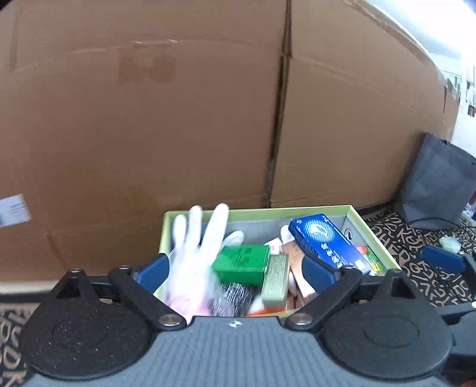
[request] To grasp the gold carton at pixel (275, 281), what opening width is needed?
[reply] The physical width of the gold carton at pixel (275, 281) comes out to 1.0 inches.
